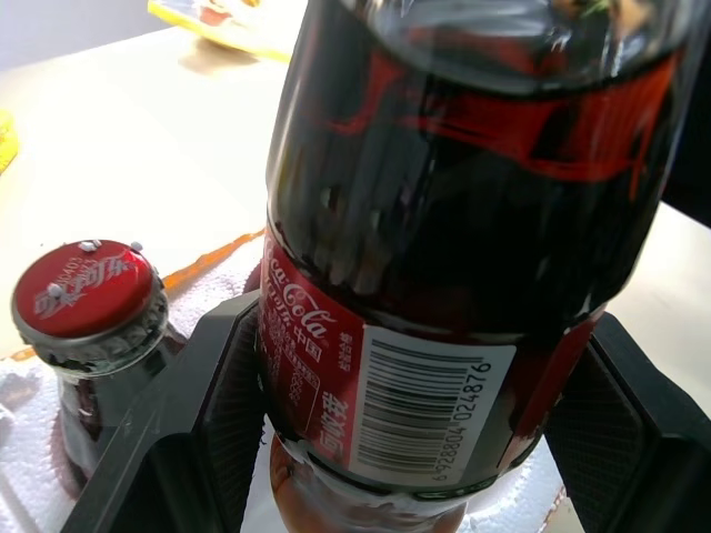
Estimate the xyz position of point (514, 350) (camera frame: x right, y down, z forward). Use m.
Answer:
(0.020, 0.010, 0.054)

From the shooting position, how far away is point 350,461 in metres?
0.07

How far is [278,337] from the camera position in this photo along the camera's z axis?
65 millimetres

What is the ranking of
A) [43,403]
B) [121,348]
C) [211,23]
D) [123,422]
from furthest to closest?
[211,23]
[43,403]
[121,348]
[123,422]

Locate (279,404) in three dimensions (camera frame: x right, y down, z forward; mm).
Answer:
(-12, 22, 70)

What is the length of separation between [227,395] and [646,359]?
0.210 feet

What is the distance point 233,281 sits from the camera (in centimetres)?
19.1

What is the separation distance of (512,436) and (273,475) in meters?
0.06

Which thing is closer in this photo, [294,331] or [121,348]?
[294,331]

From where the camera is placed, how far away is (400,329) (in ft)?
0.17

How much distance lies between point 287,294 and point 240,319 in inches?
0.93

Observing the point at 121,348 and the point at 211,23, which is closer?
the point at 121,348

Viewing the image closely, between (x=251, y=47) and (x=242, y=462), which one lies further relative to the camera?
(x=251, y=47)

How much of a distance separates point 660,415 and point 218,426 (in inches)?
2.38

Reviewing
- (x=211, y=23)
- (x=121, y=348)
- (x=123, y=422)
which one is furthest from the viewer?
(x=211, y=23)

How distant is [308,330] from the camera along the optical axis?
0.192 feet

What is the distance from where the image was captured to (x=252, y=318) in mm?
82

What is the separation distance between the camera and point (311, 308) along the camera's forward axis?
0.06 m

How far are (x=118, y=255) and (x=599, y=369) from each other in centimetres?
9.6

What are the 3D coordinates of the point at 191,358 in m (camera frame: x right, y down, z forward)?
(-0.026, 0.015, 0.070)

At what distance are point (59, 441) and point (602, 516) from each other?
6.06 inches

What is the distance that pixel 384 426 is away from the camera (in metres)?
0.06

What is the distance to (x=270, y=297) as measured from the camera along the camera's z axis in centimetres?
6.5
